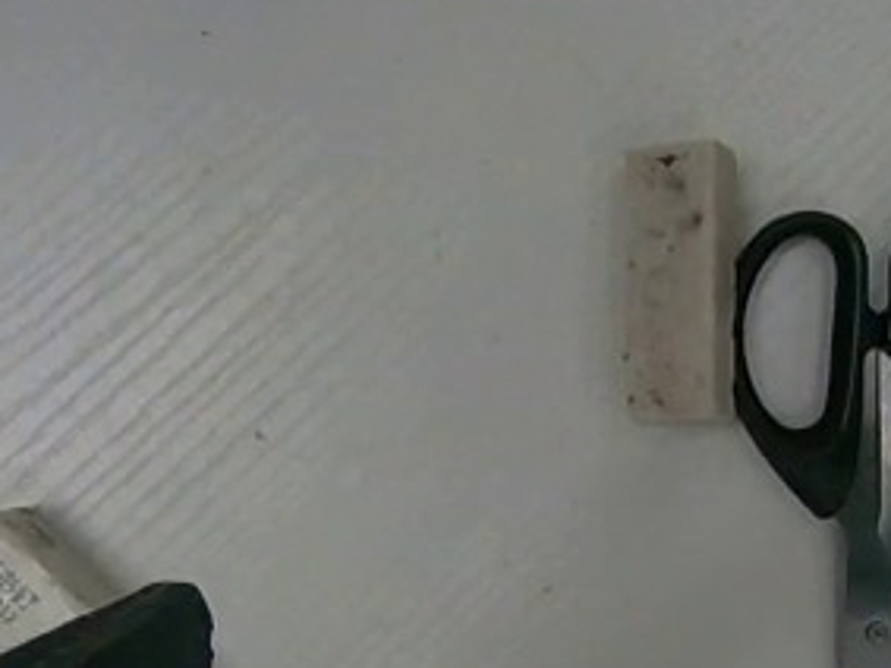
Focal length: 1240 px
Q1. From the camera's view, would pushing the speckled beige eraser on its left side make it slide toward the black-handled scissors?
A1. yes

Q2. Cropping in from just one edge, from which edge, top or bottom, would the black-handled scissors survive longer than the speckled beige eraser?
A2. top

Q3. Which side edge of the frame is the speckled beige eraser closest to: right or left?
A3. right

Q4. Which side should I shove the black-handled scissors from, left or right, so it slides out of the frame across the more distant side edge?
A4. right

